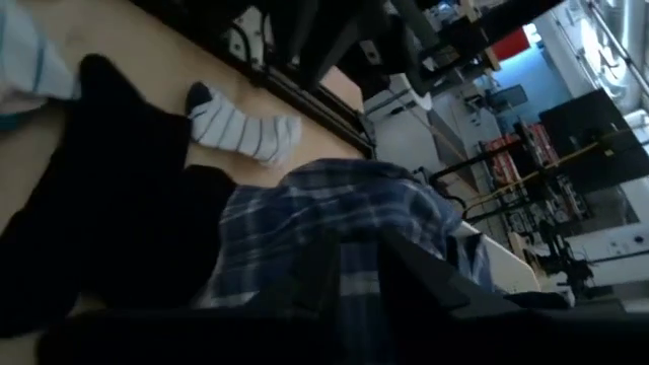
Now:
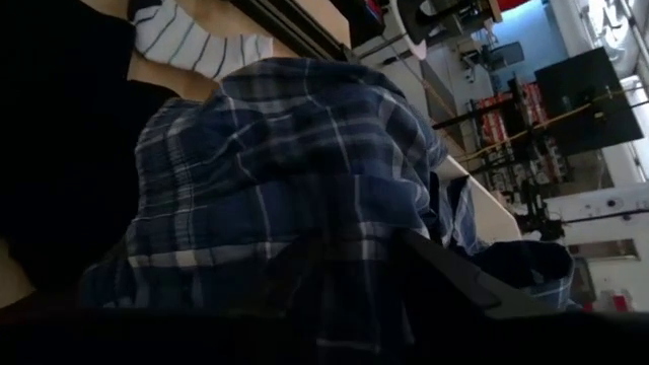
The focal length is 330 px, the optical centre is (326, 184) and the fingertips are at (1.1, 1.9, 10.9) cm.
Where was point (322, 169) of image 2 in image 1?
[361, 240]
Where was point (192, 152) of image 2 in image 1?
[263, 225]
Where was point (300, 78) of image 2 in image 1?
[344, 173]
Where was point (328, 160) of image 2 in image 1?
[365, 234]
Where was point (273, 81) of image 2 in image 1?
[324, 175]
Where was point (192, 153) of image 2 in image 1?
[263, 226]
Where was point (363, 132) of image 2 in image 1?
[392, 214]
